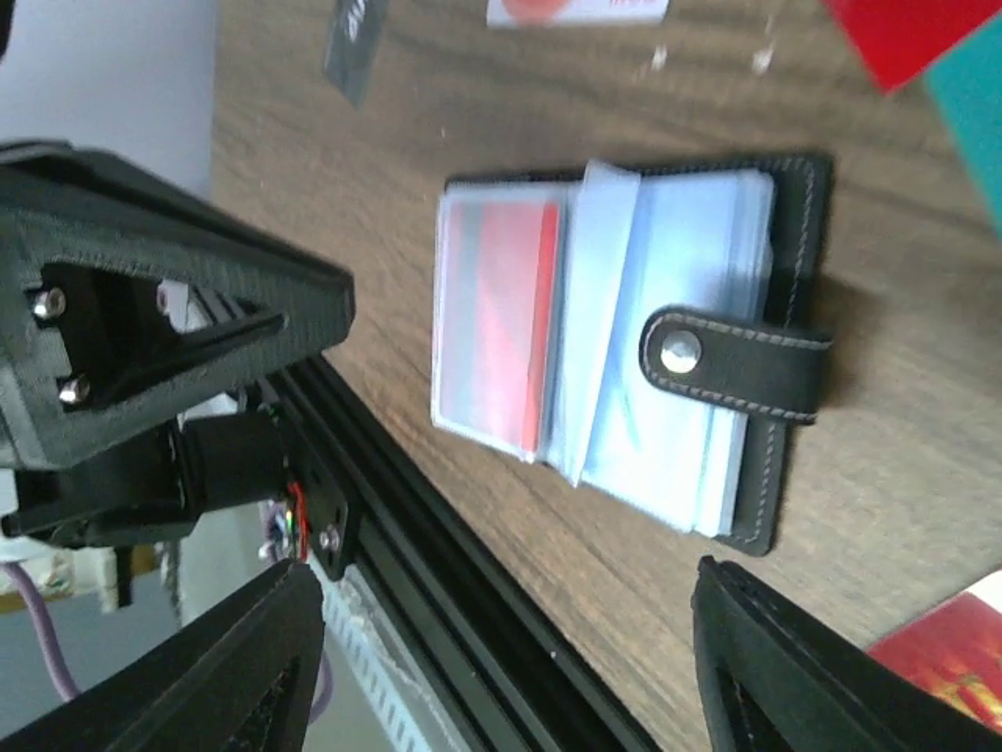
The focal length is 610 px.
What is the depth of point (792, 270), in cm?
14.8
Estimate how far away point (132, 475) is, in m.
0.332
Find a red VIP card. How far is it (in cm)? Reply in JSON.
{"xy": [498, 243], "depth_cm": 21.7}
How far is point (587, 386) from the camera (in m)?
0.193
